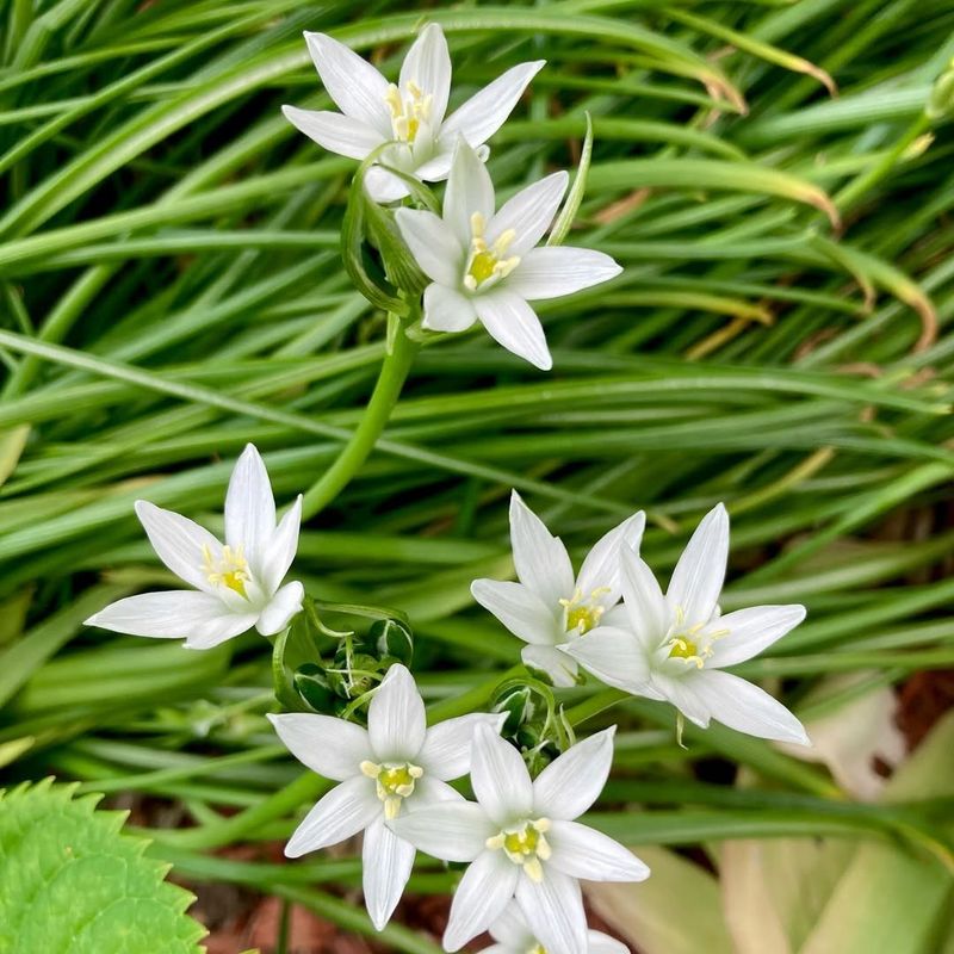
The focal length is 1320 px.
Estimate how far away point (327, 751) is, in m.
0.195
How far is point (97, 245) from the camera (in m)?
0.277
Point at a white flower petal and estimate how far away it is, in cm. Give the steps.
Location: (174, 618)
Opposite edges: (90, 617), (254, 623)
Apparent size = √((254 − 90)² + (623 − 617)²) = 164 px
True size ≈ 2.6 cm
Distance = focal length × true size / apparent size = 1320 × 2.6 / 164 = 20.9 cm
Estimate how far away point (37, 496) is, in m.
0.268
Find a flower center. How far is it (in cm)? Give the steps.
Location: (488, 255)
Opposite edges: (479, 212), (485, 283)
Apparent size = √((485 − 479)² + (283 − 212)²) = 71 px
True size ≈ 1.0 cm
Distance = focal length × true size / apparent size = 1320 × 1.0 / 71 = 18.6 cm
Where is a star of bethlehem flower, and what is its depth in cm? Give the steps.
Location: (378, 779)
Opposite edges: (371, 920), (412, 676)
Apparent size = √((412 − 371)² + (920 − 676)²) = 247 px
True size ≈ 3.7 cm
Distance = focal length × true size / apparent size = 1320 × 3.7 / 247 = 19.8 cm
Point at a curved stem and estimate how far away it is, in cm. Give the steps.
Location: (366, 427)
Opposite edges: (307, 518), (414, 341)
Apparent size = √((414 − 307)² + (518 − 341)²) = 207 px
True size ≈ 3.4 cm
Distance = focal length × true size / apparent size = 1320 × 3.4 / 207 = 21.7 cm
